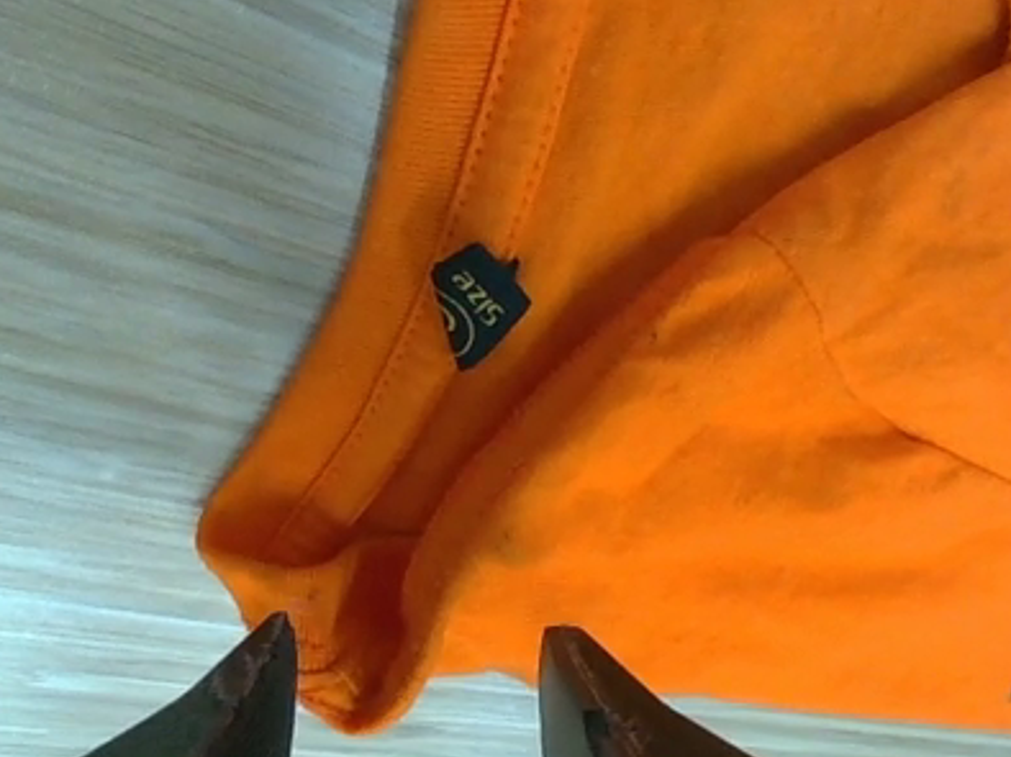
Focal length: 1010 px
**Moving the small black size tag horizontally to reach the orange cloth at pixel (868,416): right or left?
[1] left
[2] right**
2

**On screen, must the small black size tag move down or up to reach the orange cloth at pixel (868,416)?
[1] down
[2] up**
1

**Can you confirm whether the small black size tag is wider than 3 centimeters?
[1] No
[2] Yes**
1

